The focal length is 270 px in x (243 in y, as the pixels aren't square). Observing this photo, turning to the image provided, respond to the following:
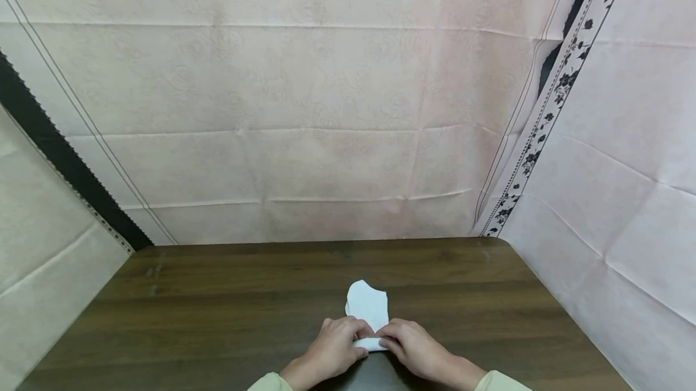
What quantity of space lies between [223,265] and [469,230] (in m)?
0.661

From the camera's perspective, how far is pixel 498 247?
2.473 ft

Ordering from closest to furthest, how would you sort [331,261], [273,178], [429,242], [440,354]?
[440,354]
[273,178]
[331,261]
[429,242]

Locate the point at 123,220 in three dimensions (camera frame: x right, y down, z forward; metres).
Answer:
(-0.555, 0.068, 0.686)

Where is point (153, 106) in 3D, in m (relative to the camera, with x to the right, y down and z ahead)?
(-0.338, -0.172, 0.481)

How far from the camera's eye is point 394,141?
0.554 meters

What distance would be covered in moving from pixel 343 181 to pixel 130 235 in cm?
56.5

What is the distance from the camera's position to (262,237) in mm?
735

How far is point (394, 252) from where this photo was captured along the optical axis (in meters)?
0.721

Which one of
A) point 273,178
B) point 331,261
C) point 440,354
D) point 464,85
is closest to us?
point 440,354

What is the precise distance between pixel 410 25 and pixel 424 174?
0.319 m

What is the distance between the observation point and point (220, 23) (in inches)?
16.49

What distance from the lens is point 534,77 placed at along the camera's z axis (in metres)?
0.479

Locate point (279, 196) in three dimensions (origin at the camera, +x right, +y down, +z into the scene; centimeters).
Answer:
(-16.1, 0.4, 64.5)

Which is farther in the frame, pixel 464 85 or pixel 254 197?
pixel 254 197

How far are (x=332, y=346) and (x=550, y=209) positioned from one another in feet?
1.897

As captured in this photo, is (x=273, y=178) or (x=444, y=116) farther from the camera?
(x=273, y=178)

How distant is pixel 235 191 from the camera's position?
24.53 inches

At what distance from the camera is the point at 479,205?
0.717 m

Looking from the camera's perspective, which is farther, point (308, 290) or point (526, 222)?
point (526, 222)

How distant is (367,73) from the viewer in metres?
0.467

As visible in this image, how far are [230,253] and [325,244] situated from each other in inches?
9.65

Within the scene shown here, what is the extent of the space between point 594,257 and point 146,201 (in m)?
0.937
